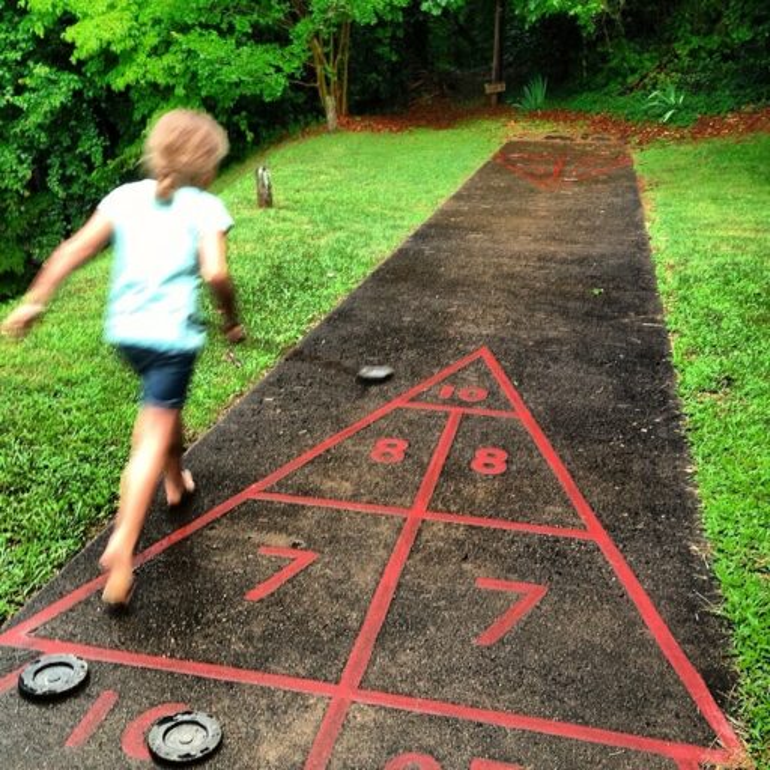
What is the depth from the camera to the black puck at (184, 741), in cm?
256.2
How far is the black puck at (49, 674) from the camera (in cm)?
279.9
